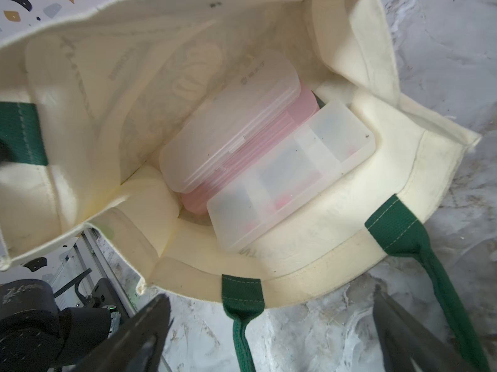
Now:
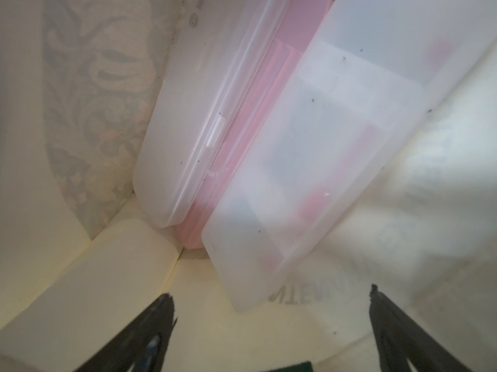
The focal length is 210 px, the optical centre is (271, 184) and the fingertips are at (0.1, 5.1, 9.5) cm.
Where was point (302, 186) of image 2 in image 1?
[280, 190]
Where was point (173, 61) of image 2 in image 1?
[221, 93]
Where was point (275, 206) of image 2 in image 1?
[262, 196]
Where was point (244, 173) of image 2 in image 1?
[248, 174]
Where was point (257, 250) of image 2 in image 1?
[244, 219]
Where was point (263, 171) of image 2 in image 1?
[260, 176]
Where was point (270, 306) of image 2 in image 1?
[240, 256]
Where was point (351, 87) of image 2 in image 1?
[314, 151]
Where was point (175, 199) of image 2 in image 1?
[194, 175]
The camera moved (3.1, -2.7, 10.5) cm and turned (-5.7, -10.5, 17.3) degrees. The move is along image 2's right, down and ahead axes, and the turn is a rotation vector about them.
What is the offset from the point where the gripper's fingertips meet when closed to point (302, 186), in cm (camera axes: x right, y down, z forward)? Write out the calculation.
Same point in image 1: (280, 190)
Lens distortion: small
With the camera's turn undone = (280, 190) rotated by (5.7, 10.5, -17.3) degrees = (317, 160)
Disparity in y = 160 − 186 = -26 px
Pixels from centre = 160 − 184 = -24 px
Depth = (focal length × move down − pixels from centre × move ahead) ÷ disparity = (210 × (-2.7) − (-24) × 10.5) ÷ (-26) = (-567 − (-252)) ÷ (-26) = -315 ÷ (-26) = 12.1 cm
Right of the camera = (x − centre x) × depth ÷ focal length = (302 − 271) × 12.1 ÷ 210 = 1.8 cm
Down from the camera = (y − centre y) × depth ÷ focal length = (186 − 184) × 12.1 ÷ 210 = 0.1 cm
Offset = (right, down, depth) − fingertips = (1.8, 0.1, 12.1) − (0.1, 5.1, 9.5) = (1.7, -5.0, 2.6) cm
Between the fingers? no
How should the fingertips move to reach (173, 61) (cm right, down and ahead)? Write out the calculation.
Same point in image 1: (221, 93)
Lens distortion: small
With the camera's turn undone = (221, 93) rotated by (5.7, 10.5, -17.3) degrees = (231, 85)
Disparity in x = 231 − 173 = 58 px
Pixels from centre = 231 − 271 = -40 px
Depth = (focal length × move right − pixels from centre × move ahead) ÷ disparity = (210 × 3.1 − (-40) × 10.5) ÷ 58 = (651 − (-420)) ÷ 58 = 1071 ÷ 58 = 18.5 cm
Right of the camera ≈ -8.6 cm
Down from the camera ≈ -10.2 cm
Offset = (right, down, depth) − fingertips = (-8.6, -10.2, 18.5) − (0.1, 5.1, 9.5) = (-8.7, -15.3, 9.0) cm
Between the fingers? no
